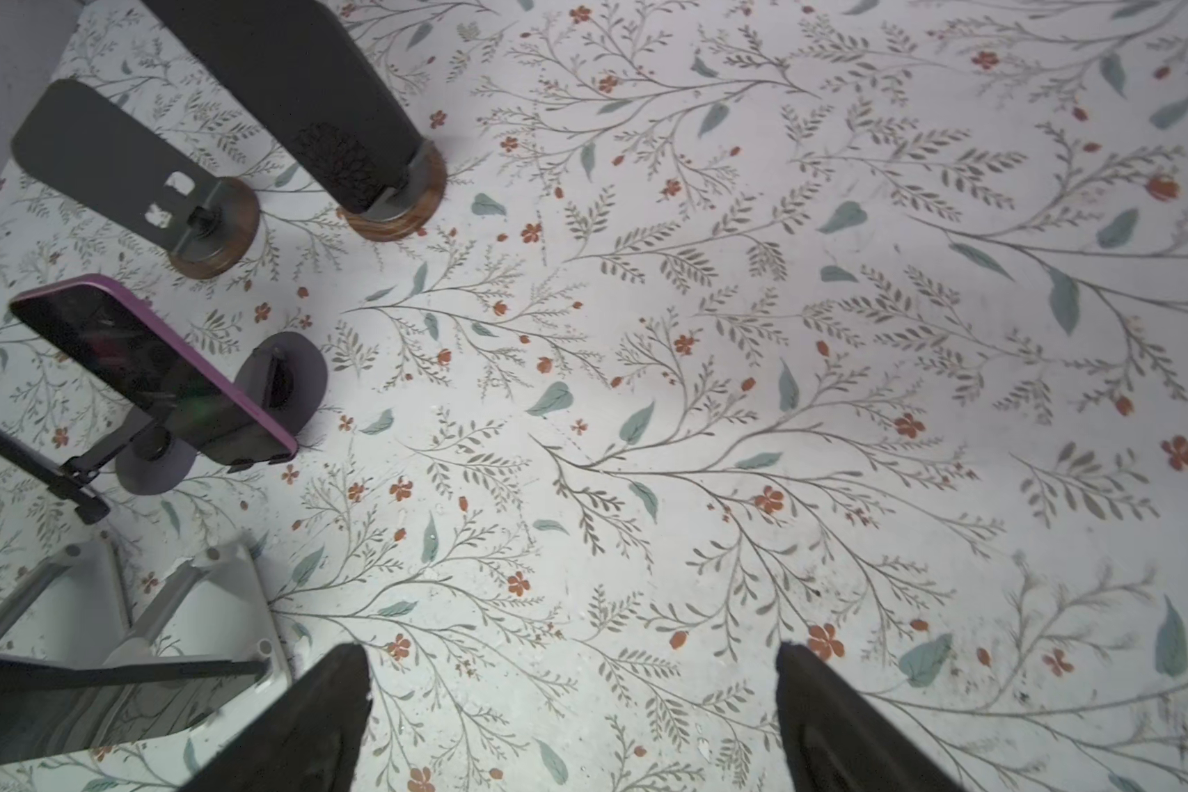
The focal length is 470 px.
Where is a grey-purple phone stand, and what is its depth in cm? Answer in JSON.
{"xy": [83, 146], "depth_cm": 31.6}
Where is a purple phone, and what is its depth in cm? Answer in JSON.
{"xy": [87, 314], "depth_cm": 24.5}
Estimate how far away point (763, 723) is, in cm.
25.6
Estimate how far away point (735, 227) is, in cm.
32.4
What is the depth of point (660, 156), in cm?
34.8
